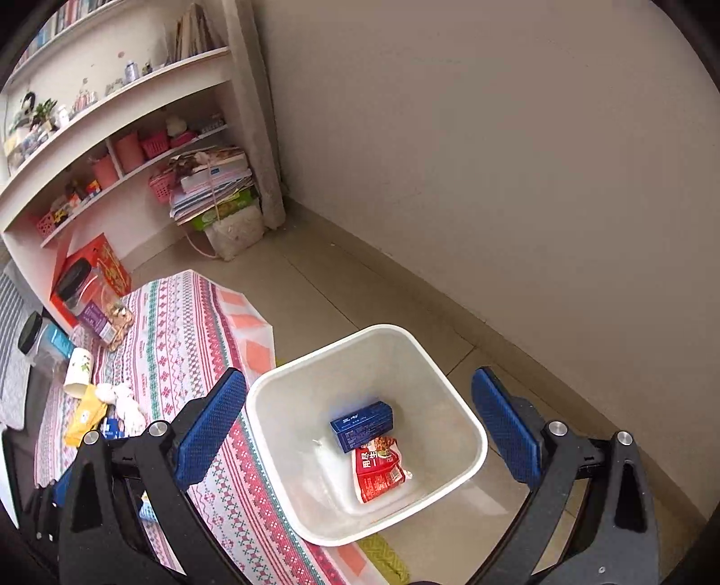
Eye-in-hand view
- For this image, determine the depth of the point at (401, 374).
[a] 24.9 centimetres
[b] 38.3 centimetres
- b
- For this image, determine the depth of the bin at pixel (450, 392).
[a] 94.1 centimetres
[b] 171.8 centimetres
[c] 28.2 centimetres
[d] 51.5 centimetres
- c
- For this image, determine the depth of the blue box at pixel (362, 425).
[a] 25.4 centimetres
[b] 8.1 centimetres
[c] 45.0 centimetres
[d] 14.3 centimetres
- c
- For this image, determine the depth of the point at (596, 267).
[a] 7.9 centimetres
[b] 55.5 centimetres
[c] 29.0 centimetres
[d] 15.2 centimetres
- c
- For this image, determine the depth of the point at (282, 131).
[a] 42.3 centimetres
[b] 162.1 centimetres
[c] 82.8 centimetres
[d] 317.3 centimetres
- c
